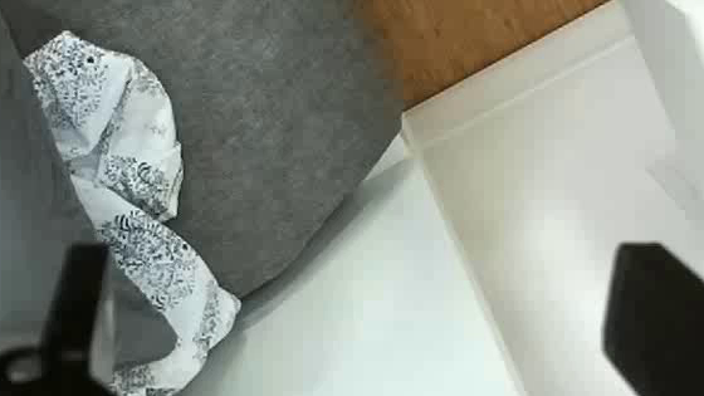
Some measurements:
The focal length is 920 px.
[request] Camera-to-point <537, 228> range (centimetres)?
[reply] 88.1 centimeters
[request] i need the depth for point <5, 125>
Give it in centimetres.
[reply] 53.4 centimeters
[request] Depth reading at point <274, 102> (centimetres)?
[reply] 72.0 centimeters
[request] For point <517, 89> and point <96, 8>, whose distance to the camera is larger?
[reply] point <517, 89>
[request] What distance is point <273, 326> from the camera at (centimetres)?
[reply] 79.8 centimeters
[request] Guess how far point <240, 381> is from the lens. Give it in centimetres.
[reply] 78.0 centimeters
